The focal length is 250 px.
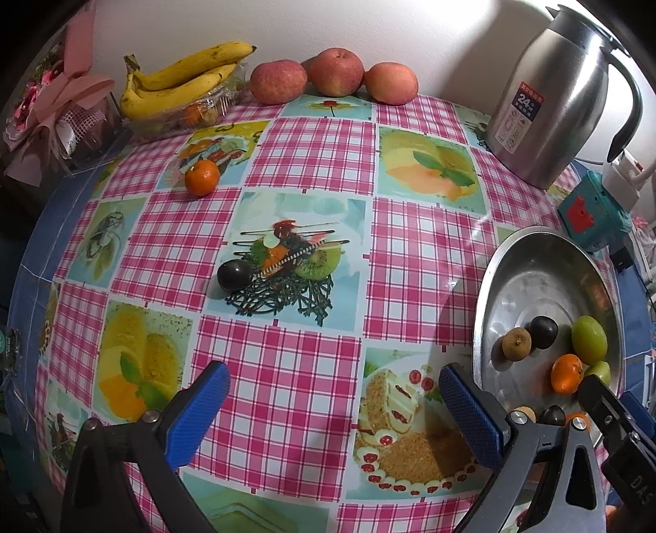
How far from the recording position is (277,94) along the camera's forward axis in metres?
0.253

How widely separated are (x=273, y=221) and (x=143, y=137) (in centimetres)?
30.5

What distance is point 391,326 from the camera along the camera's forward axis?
17.4 cm

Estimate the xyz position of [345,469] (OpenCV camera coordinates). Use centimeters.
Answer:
(0.9, 12.4, 14.0)

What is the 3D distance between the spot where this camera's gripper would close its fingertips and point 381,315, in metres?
0.061

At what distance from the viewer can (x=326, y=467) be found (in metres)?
0.140

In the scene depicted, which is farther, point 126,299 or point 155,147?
point 155,147

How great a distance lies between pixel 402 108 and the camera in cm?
27.7

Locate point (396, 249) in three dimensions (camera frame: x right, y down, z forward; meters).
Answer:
(0.051, -0.031, 0.195)

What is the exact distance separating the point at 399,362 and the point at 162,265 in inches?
8.52

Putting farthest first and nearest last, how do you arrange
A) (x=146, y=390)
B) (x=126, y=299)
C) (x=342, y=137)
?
(x=342, y=137) > (x=126, y=299) > (x=146, y=390)

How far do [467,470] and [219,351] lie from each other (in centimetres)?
21.1

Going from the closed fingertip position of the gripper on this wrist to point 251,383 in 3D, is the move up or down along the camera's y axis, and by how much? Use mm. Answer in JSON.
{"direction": "down", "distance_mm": 31}

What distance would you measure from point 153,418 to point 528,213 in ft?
1.134

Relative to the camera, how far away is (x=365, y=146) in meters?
0.234

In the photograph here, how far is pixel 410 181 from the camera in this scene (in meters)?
0.219

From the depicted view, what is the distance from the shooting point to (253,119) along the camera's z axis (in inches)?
10.35

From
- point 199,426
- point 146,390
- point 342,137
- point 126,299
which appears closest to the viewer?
point 199,426

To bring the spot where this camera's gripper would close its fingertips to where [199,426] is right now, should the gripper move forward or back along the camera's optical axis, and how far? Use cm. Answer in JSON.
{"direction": "back", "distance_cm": 5.6}

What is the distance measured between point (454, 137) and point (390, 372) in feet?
0.961

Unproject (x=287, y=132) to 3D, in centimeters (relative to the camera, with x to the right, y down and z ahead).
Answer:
(-5.2, -17.9, 24.4)

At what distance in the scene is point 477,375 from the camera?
13.0 centimetres

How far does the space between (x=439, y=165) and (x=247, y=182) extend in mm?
200

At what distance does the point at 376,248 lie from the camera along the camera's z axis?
0.195 metres

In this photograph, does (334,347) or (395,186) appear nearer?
(334,347)

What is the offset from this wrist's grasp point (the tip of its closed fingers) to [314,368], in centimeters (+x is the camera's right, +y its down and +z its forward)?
(-1.2, 2.0, 3.5)
